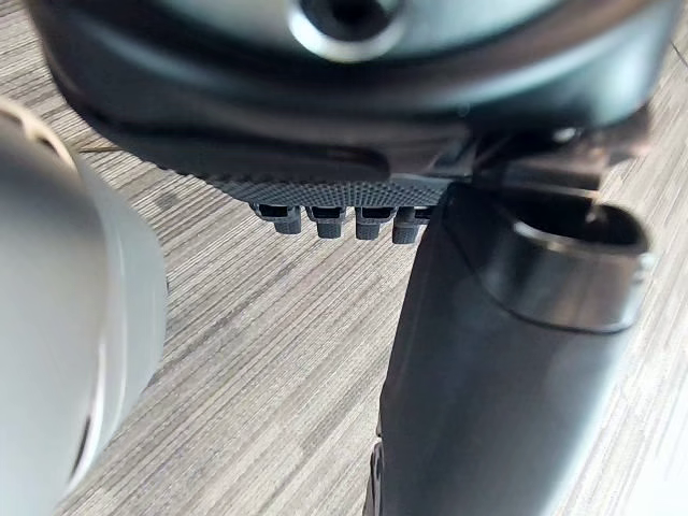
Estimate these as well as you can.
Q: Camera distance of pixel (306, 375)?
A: 60.9 cm
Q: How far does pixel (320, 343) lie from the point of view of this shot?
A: 62.5 cm
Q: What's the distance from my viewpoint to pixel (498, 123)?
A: 4.4 cm
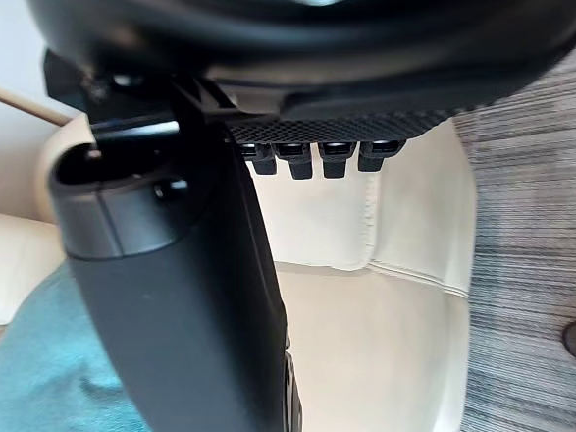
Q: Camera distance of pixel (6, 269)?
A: 59.3 cm
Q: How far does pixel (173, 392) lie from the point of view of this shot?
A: 6.3 cm
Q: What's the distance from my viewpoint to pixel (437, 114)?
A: 6.5 cm
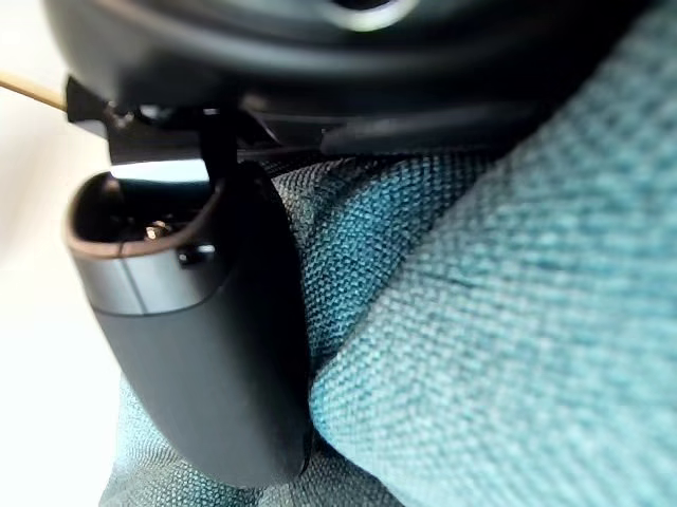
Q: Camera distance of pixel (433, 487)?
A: 5.0 cm
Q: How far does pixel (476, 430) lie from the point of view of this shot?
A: 4.4 cm
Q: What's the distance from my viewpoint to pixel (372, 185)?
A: 6.2 cm
